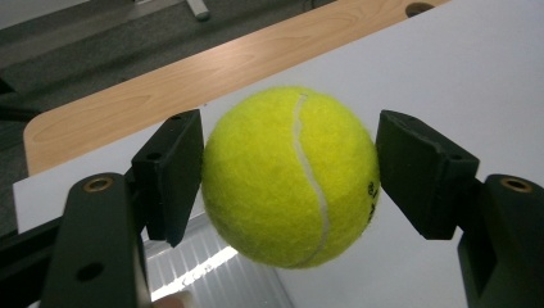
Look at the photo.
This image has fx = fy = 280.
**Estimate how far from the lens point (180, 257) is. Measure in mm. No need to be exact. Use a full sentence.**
The distance from the camera to point (180, 257) comes out to 237 mm.

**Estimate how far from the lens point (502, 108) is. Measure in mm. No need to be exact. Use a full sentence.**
The distance from the camera to point (502, 108) comes out to 304 mm.

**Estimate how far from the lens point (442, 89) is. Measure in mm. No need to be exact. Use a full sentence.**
The distance from the camera to point (442, 89) comes out to 318 mm.

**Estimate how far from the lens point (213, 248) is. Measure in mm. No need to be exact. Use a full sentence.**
The distance from the camera to point (213, 248) comes out to 240 mm.

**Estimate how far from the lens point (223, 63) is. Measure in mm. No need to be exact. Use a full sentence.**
The distance from the camera to point (223, 63) comes out to 372 mm.

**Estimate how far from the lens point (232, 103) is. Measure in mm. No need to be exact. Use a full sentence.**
The distance from the camera to point (232, 103) comes out to 316 mm.

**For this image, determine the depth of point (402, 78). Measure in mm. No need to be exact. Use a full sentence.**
In camera coordinates, point (402, 78) has a depth of 325 mm.

